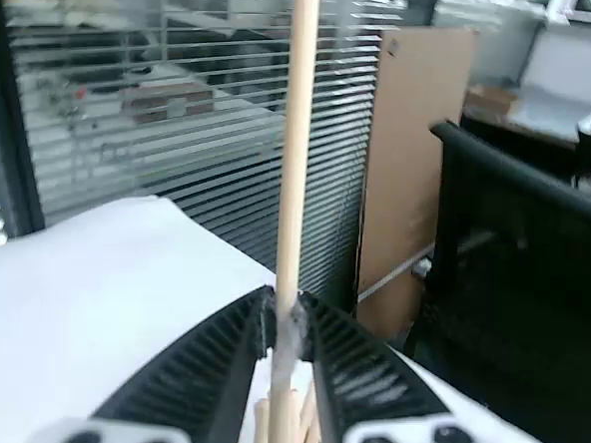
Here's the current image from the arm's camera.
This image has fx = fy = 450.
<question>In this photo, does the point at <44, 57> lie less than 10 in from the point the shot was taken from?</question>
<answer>No.</answer>
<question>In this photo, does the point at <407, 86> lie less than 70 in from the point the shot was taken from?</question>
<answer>Yes.</answer>
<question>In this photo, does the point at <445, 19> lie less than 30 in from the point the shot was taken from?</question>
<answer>No.</answer>
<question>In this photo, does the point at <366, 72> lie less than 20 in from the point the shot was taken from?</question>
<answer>No.</answer>
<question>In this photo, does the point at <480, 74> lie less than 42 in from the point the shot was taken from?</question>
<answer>No.</answer>
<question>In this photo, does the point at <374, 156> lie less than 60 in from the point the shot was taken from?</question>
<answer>Yes.</answer>
